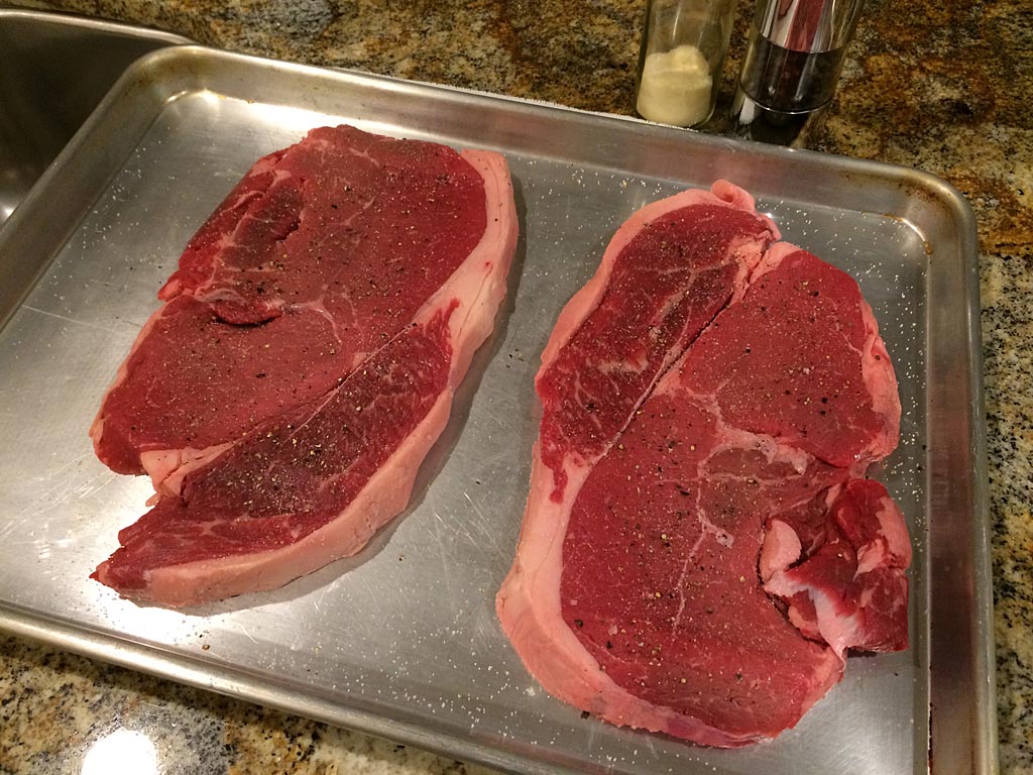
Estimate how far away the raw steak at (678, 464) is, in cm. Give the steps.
Edge pixels: (716, 180), (716, 748)
Physical span ≈ 23.5 cm
Span in pixels = 748 - 180 = 568 px
Focal length ≈ 890 px
Depth = focal length * physical span / span in pixels = 890 * 23.5 / 568 = 36.8 cm
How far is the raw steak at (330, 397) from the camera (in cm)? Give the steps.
Edge pixels: (406, 138), (180, 607)
Physical span ≈ 23.5 cm
Span in pixels = sqrt((406 - 180)^2 + (607 - 138)^2) = 521 px
Depth = focal length * physical span / span in pixels = 890 * 23.5 / 521 = 40.1 cm
